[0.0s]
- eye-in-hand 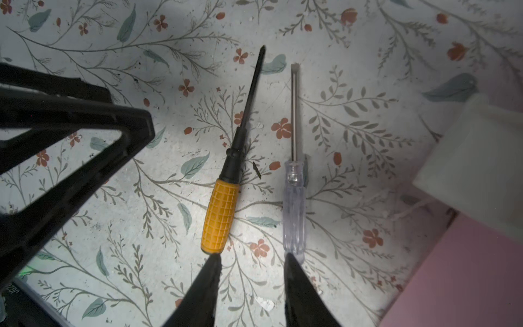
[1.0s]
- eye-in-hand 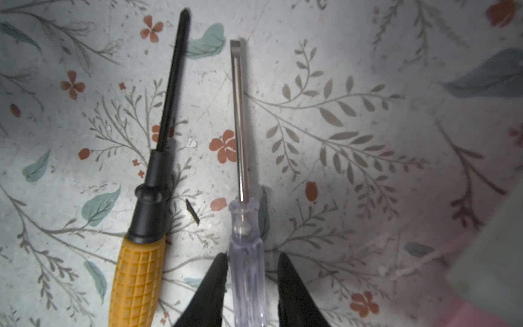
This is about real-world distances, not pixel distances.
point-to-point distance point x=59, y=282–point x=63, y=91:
0.11 metres
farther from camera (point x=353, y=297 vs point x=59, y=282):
point x=59, y=282
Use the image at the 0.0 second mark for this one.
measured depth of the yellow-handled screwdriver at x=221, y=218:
0.14 metres
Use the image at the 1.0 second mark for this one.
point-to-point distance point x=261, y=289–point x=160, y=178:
0.07 metres
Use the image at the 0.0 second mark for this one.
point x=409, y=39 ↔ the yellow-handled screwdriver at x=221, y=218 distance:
0.19 metres
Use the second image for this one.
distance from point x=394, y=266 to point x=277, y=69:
0.11 metres
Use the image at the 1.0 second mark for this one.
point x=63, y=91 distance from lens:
0.10 metres
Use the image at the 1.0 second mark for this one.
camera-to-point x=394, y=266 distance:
0.09 metres
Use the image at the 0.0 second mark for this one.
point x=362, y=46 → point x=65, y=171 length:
0.30 metres
